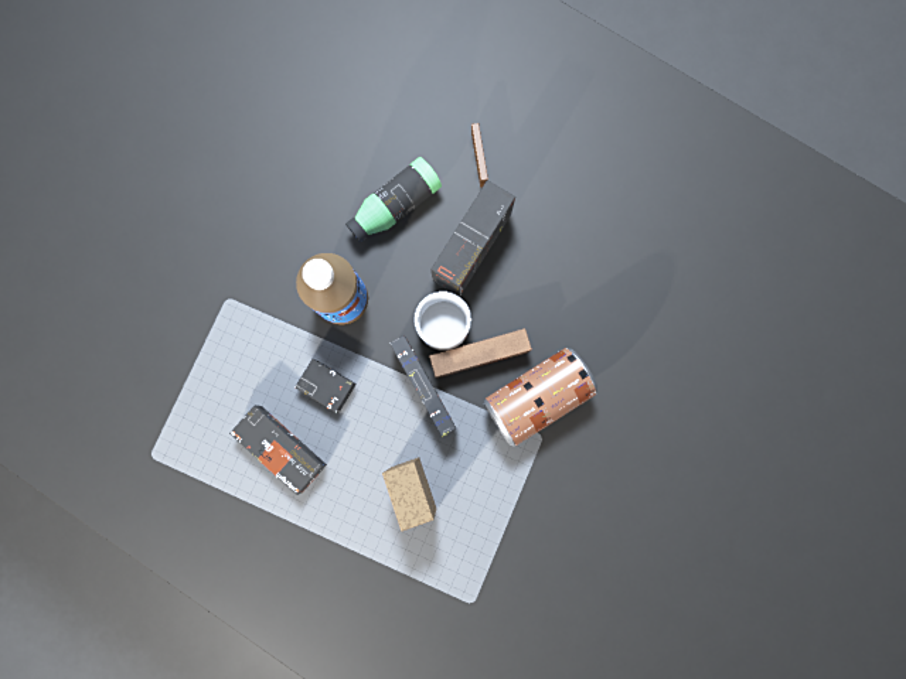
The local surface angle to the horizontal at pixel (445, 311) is 0°.
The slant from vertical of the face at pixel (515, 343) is 90°.
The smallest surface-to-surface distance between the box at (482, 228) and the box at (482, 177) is 16mm.
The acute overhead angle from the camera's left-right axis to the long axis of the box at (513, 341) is 16°.
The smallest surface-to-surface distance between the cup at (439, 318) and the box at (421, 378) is 16mm.
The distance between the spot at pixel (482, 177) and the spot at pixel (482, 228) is 89mm.
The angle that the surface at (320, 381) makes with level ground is 0°.
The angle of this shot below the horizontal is 83°.
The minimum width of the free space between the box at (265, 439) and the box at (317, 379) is 46mm.
